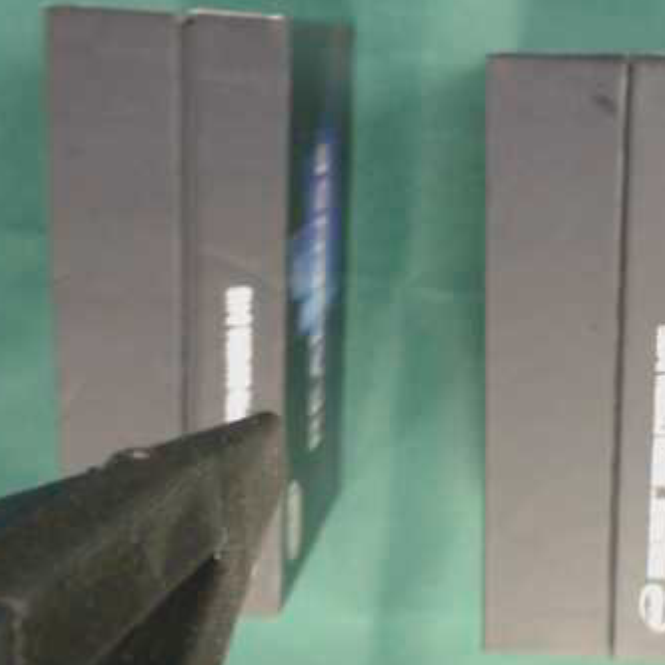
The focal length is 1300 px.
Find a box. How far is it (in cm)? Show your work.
Pixel: (604, 146)
Opposite edges: (601, 653), (606, 56)
Apparent span = √((606 − 601)² + (653 − 56)²) = 597 px
Actual span ≈ 14.2 cm
Depth = focal length × actual span ÷ apparent span = 1300 × 14.2 ÷ 597 = 30.9 cm
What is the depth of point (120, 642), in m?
0.13
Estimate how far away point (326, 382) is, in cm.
36.9
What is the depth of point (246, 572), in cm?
15.3
